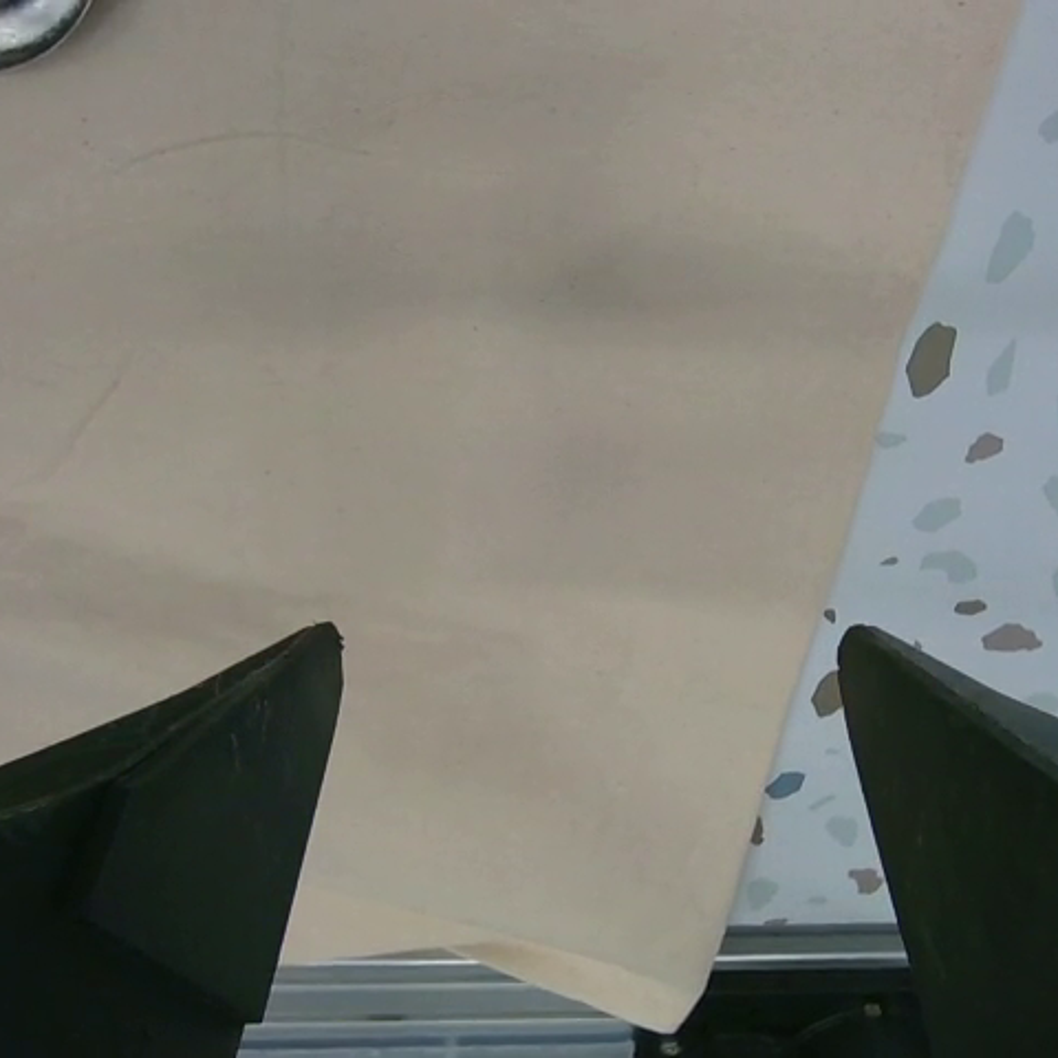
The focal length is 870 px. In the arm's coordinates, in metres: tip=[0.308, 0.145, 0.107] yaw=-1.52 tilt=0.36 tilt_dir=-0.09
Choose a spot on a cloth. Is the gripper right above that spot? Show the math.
Cloth: at (459, 331)
Going straight down, the gripper lands at: (573, 432)
Error right in the image ~ -0.029 m
Error up in the image ~ 0.028 m
Image right, in the arm's axes = (cos(yaw), sin(yaw)) = (cos(-1.52), sin(-1.52)) = (0.051, -0.999)
Image up, in the arm's axes = (-sin(yaw), cos(yaw)) = (0.999, 0.051)
Move = error right * image right + error up * image up = -0.029 * (0.051, -0.999) + 0.028 * (0.999, 0.051) = (0.026, 0.030) m
New position = tip + move = (0.308, 0.145) + (0.026, 0.030) = (0.334, 0.175) m
Distance to move = sqrt(0.026**2 + 0.030**2) = 0.040 m
Lined up (within 0.02 m)? 0.040 >= 0.02, so no
